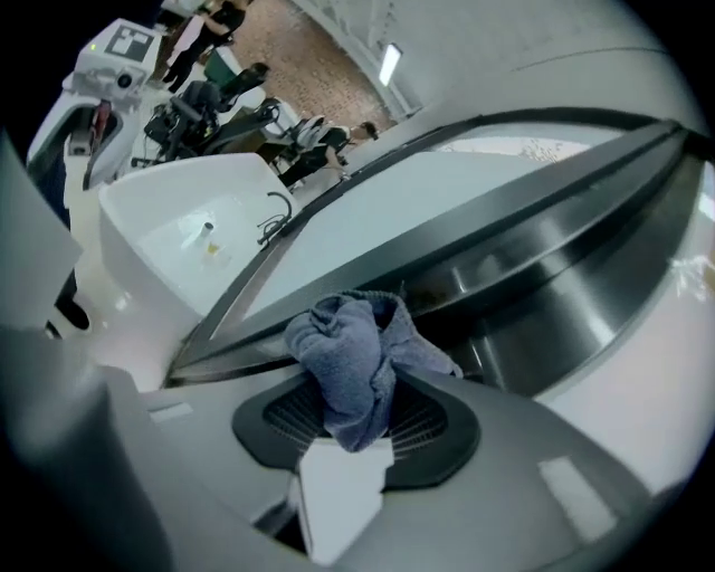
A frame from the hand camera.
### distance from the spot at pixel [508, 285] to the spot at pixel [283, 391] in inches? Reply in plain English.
The distance of the spot at pixel [508, 285] from the spot at pixel [283, 391] is about 6.4 inches.

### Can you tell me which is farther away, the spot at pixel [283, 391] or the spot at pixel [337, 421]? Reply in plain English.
Between the spot at pixel [283, 391] and the spot at pixel [337, 421], the object deeper in the scene is the spot at pixel [337, 421].

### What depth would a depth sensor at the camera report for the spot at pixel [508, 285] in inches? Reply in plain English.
In this image, the depth of the spot at pixel [508, 285] is roughly 4.2 inches.

